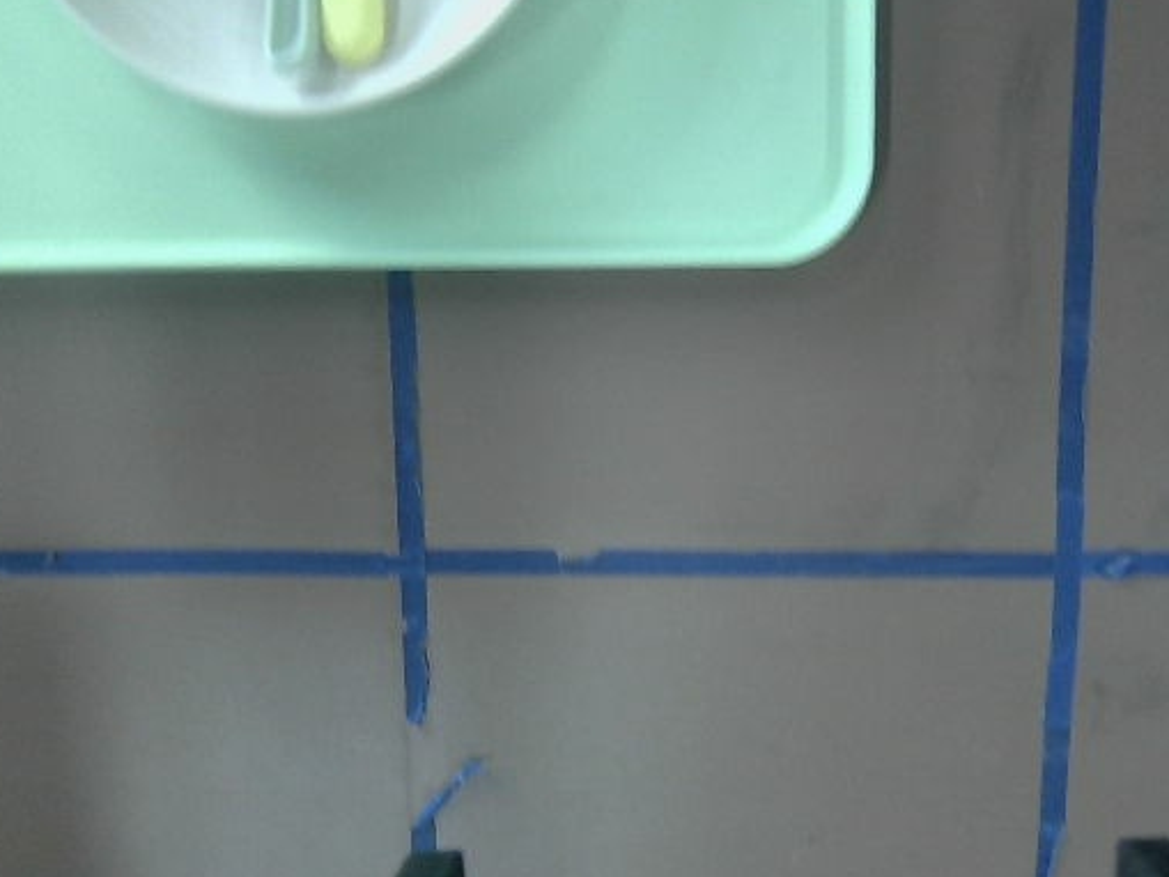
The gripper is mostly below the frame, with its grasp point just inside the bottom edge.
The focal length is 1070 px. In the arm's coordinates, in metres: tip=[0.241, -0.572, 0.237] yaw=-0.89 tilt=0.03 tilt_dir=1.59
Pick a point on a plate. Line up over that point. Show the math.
Plate: pixel (173, 1)
Going straight down, the gripper lands at: (759, 584)
Offset right in the image ≈ -0.196 m
Offset up in the image ≈ 0.211 m
Image right, in the arm's axes = (cos(yaw), sin(yaw)) = (cos(-0.89), sin(-0.89)) = (0.629, -0.777)
Image up, in the arm's axes = (-sin(yaw), cos(yaw)) = (0.777, 0.629)
Move = offset right × image right + offset up × image up = -0.196 × (0.629, -0.777) + 0.211 × (0.777, 0.629) = (0.041, 0.285) m
New position = tip + move = (0.241, -0.572) + (0.041, 0.285) = (0.282, -0.287) m
Distance to move = √(0.041² + 0.285²) = 0.288 m
Lined up before the move (within 0.02 m)? 0.288 ≥ 0.02, so no
